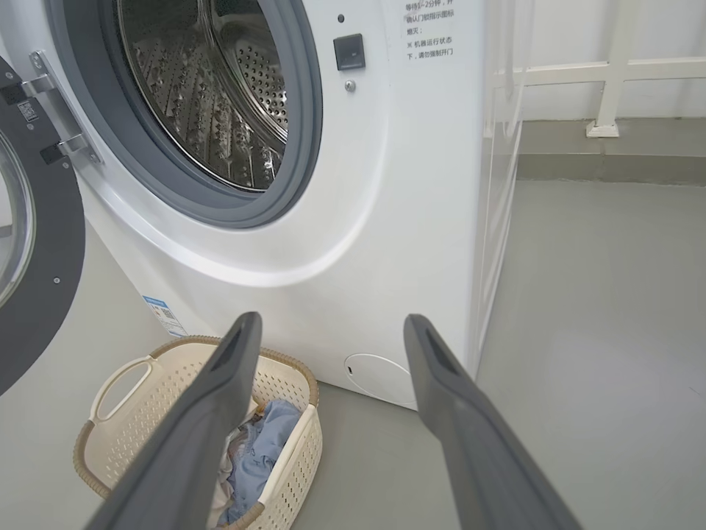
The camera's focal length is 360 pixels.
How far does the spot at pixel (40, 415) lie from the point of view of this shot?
Somewhere near 58.7 cm.
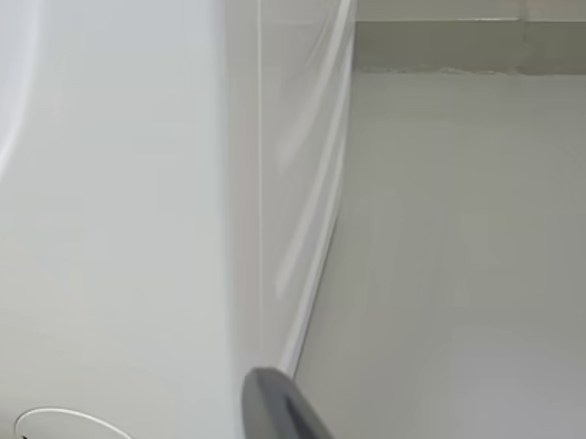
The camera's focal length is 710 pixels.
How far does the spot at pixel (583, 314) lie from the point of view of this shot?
Somewhere near 64.2 cm.
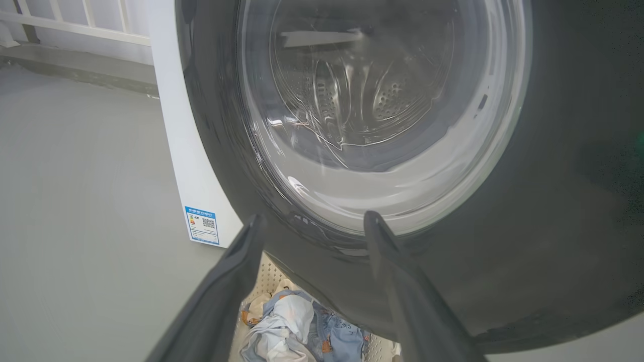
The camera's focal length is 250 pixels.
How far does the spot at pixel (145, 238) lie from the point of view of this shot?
Somewhere near 57.8 cm.
